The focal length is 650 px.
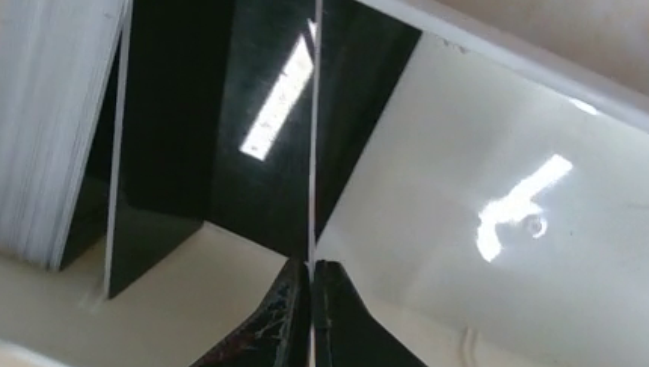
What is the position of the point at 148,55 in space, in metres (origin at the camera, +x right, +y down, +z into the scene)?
(-0.039, -0.029, 0.146)

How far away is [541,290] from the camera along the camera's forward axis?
20.0cm

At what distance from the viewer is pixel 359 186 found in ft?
0.644

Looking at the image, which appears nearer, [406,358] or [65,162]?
[406,358]

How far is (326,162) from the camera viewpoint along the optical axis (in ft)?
0.637

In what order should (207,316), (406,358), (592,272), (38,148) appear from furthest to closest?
(592,272), (207,316), (38,148), (406,358)

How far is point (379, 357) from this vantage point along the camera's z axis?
0.291ft

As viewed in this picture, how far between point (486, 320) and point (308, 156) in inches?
3.04

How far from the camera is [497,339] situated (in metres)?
0.208

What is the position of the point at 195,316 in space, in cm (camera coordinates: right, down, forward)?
(-3.4, 3.5, 17.5)

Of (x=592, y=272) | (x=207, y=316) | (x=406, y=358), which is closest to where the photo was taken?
(x=406, y=358)

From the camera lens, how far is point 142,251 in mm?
172

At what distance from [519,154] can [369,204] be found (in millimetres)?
47

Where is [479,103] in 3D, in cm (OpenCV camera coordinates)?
(4.4, -2.3, 18.4)

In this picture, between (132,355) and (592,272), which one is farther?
(592,272)

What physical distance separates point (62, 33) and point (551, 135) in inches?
5.12

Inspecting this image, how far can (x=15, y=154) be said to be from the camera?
147 mm

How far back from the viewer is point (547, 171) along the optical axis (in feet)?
0.617

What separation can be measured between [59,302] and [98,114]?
4.7cm

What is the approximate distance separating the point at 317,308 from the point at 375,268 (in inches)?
3.81

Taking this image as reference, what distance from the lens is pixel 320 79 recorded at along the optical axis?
0.609ft

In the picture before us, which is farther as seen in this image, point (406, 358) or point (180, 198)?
point (180, 198)

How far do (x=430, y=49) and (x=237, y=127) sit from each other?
0.198ft
